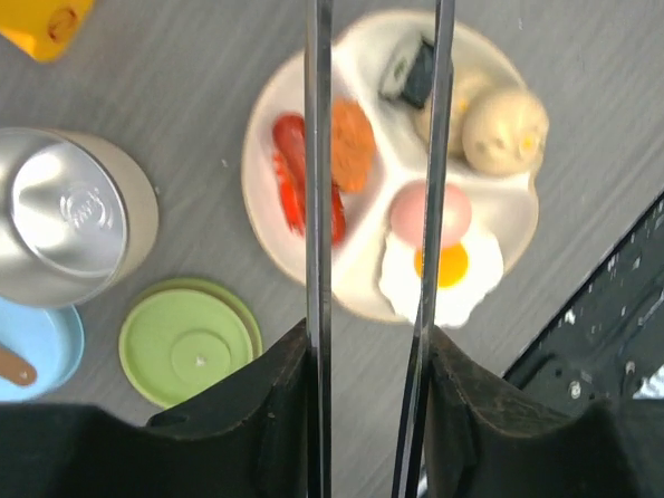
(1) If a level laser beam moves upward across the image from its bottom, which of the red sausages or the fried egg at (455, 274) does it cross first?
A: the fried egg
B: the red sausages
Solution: A: the fried egg
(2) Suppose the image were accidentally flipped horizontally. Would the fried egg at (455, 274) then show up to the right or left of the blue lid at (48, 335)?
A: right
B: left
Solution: B: left
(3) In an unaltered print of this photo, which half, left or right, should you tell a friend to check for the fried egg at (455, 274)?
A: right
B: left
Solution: A: right
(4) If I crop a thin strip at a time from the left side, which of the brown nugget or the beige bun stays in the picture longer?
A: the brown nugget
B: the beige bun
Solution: B: the beige bun
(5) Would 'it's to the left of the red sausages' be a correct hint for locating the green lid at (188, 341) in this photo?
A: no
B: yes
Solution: B: yes
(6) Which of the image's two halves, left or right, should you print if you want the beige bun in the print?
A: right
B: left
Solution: A: right
